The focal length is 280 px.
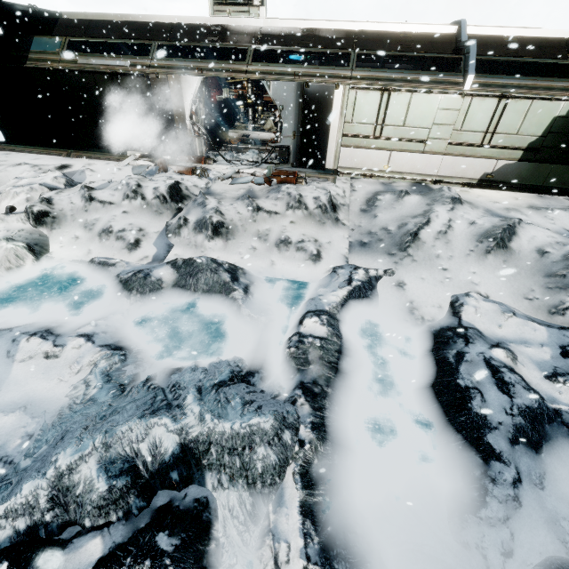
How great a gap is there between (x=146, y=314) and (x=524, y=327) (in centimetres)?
804

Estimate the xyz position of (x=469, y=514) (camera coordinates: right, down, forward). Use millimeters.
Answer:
(2312, 2867, 3549)

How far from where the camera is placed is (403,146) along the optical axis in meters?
10.1

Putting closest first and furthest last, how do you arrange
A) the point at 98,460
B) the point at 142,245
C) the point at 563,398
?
1. the point at 98,460
2. the point at 563,398
3. the point at 142,245

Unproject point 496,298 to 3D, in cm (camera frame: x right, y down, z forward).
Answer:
(497, 32, 666)

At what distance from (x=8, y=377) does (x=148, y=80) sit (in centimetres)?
1056

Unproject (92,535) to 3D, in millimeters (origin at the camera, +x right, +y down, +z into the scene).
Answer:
(-2028, 2647, 2998)

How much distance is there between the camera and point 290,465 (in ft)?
12.3

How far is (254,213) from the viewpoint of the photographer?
8.29 meters

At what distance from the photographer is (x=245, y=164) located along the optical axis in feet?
35.9

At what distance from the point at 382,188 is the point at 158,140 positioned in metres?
8.97

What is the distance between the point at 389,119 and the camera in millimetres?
9695

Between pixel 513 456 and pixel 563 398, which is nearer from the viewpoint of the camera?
pixel 513 456

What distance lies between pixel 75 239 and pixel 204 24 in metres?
9.99

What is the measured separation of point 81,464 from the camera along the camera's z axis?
10.9 feet

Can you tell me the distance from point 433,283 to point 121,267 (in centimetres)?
779

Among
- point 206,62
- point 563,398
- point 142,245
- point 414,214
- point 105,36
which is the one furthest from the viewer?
point 105,36

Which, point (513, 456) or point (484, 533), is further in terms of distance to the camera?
point (513, 456)

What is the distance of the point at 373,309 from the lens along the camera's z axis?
655cm

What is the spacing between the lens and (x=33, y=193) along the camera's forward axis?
840cm

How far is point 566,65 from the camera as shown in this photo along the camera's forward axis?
1223 cm

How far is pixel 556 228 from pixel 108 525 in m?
11.8

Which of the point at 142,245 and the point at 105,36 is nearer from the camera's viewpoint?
the point at 142,245
